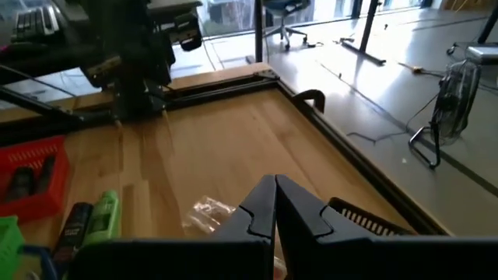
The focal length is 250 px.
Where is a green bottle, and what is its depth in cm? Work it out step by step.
Pixel: (103, 230)
Opposite edges: (91, 216), (118, 223)
Size in pixels = sqrt((118 - 91)^2 + (223 - 216)^2) = 28 px
True size: about 4.1 cm
Distance = focal length * true size / size in pixels = 250 * 4.1 / 28 = 36.6 cm
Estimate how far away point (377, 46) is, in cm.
321.0
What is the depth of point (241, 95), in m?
0.685
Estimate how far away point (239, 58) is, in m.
3.019
